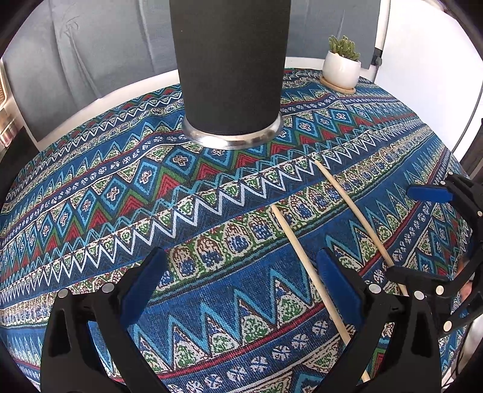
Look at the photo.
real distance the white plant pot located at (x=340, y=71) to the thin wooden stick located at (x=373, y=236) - 313 mm.
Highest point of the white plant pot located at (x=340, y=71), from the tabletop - 69 mm.
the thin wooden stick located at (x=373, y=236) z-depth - 120 mm.
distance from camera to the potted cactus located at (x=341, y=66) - 245 mm.
